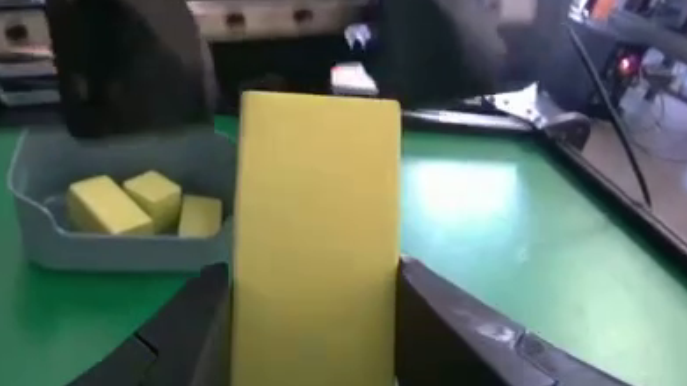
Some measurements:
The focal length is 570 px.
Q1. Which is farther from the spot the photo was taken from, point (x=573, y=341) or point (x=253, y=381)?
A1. point (x=573, y=341)

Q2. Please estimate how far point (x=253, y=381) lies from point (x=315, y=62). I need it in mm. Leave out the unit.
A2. 102

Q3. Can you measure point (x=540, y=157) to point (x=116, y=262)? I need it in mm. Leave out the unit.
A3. 510

